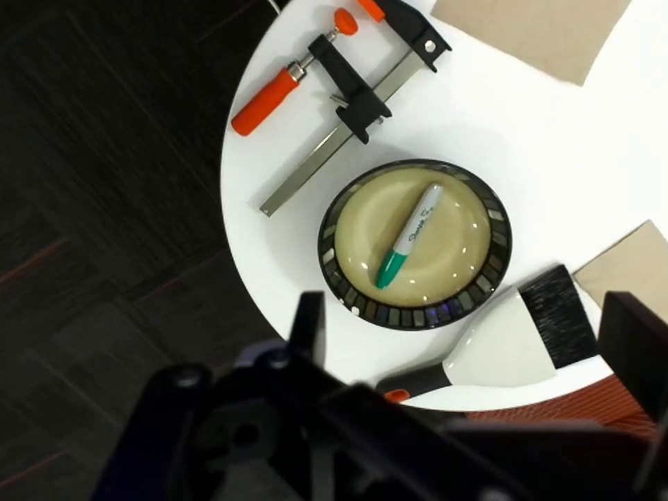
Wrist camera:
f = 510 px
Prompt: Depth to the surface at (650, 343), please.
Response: 0.126 m

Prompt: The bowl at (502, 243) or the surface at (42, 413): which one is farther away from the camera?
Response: the surface at (42, 413)

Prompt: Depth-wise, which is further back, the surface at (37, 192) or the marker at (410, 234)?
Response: the surface at (37, 192)

